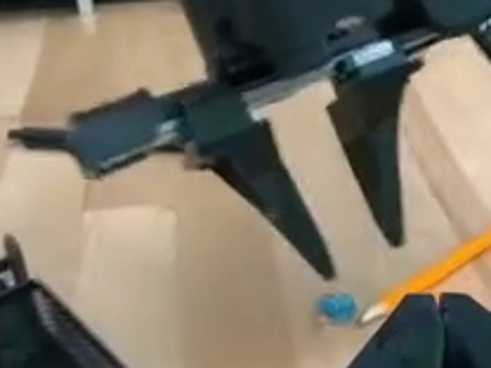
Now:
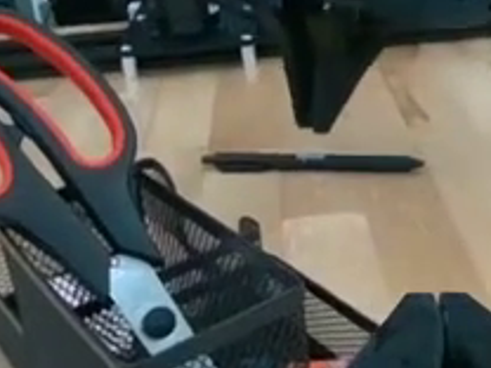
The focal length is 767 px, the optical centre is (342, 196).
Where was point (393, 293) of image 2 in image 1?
[185, 305]
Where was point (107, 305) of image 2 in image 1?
out of view
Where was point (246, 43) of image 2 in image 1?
out of view
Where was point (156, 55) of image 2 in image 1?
out of view
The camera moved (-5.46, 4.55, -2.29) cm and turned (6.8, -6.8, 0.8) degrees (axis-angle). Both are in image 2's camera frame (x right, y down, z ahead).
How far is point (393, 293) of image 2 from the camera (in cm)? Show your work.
Match in image 1: (185, 305)
Lens distortion: small
Corrected for the turn = (185, 305) rotated by (-6.8, 6.8, -0.8) degrees = (278, 399)
Parallax in x = 278 - 393 = -115 px
Pixels from centre = 278 - 342 = -64 px
Depth = (focal length * move right - pixels from centre * move ahead) / parallax = (767 * (-5.46) - (-64) * (-2.29)) / (-115) = (-4187.82 - 146.56) / (-115) = -4334.38 / (-115) = 37.7 cm
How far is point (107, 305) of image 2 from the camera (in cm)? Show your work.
Match in image 1: out of view, so can't triangulate
Depth by eye ~ 24.3 cm
